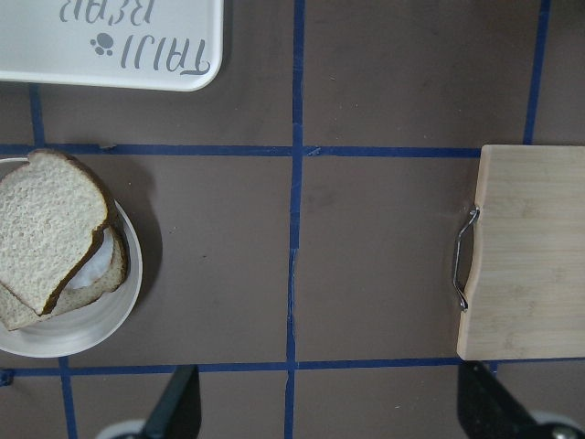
**How far must the jaws travel forward to reach the level of the bread at [58, 208]? Reply in plain English.**
Approx. 8.6in.

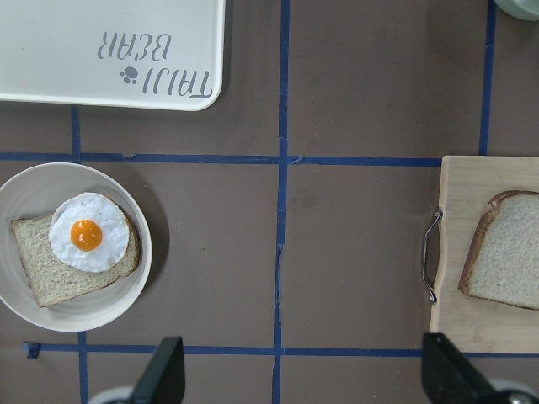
**How far must the jaws travel forward to reach the level of the plate at [38, 189]? Reply in plain English.**
Approx. 11.8in.

